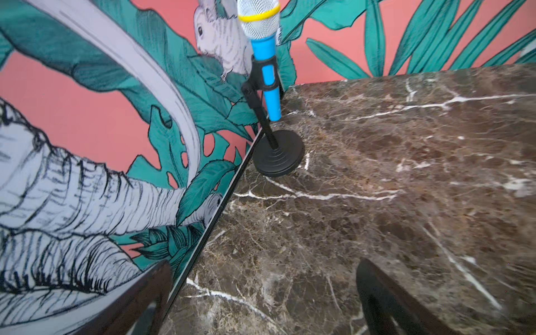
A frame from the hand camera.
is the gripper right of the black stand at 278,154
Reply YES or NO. NO.
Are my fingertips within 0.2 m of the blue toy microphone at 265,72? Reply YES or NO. NO.
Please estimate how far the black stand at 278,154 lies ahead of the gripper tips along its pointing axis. I'd say 28.2 cm.
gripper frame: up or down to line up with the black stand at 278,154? Move down.
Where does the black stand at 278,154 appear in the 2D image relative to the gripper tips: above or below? In the 2D image, the black stand at 278,154 is above the gripper tips.
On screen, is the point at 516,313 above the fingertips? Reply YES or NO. NO.
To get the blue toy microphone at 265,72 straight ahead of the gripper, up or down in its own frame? You'd move up.
